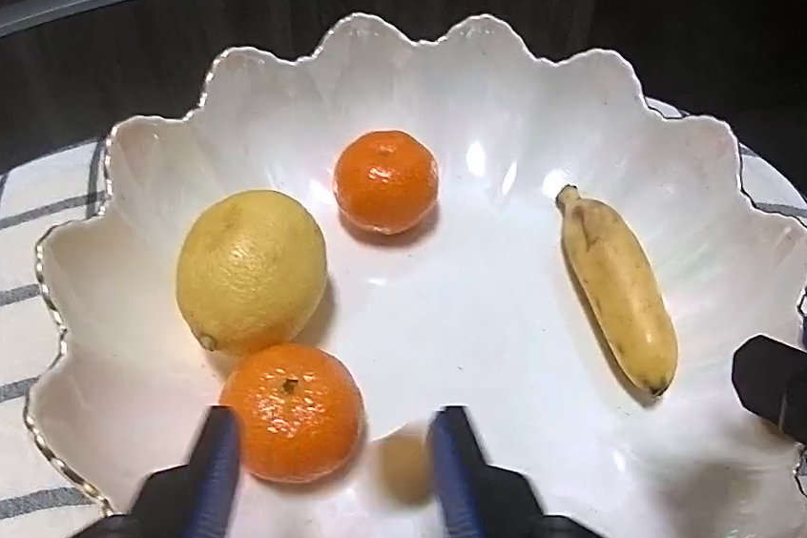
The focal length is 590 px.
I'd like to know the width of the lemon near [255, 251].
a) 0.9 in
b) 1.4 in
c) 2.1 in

c)

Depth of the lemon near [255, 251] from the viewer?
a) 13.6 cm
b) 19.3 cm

b)

